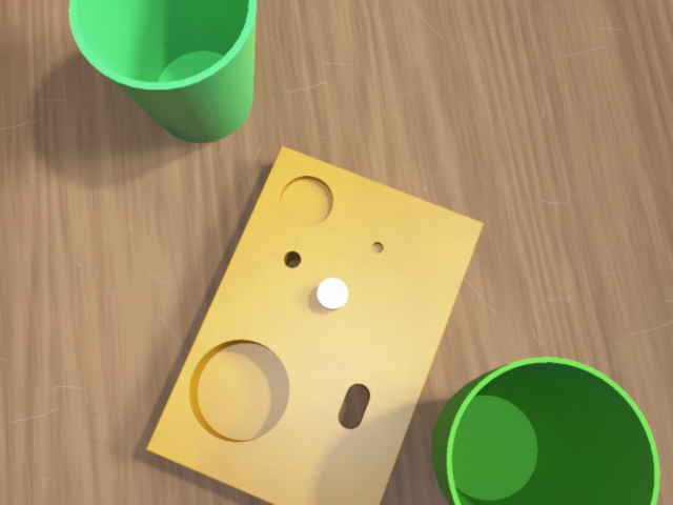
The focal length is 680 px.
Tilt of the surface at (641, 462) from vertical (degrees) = 1
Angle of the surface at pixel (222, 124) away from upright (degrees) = 8
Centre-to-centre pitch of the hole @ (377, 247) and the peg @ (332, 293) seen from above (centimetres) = 3.2
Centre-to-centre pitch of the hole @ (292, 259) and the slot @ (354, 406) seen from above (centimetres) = 7.5
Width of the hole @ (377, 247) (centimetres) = 0.6
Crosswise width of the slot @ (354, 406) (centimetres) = 1.1
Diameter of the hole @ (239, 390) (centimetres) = 4.7
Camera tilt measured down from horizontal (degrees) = 77
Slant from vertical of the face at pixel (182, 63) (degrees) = 89
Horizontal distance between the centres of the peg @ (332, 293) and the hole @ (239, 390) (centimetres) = 6.2
